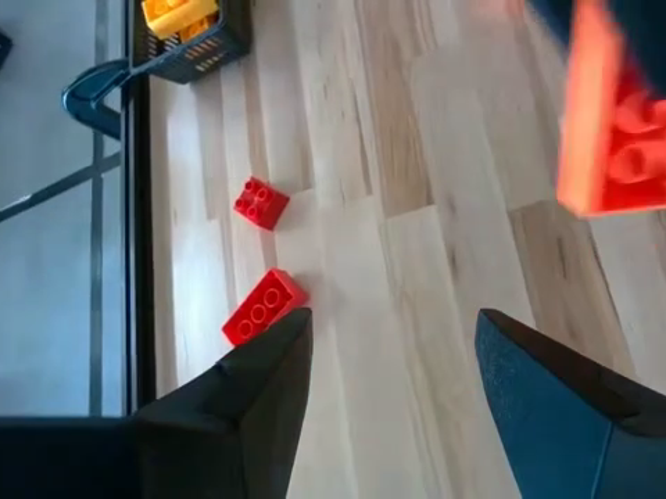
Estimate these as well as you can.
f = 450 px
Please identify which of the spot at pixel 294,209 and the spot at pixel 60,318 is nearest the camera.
The spot at pixel 294,209
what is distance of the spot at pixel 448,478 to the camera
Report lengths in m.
Roughly 0.267 m
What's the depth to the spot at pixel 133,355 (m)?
Roughly 0.407 m
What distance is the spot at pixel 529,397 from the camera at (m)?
Roughly 0.079 m
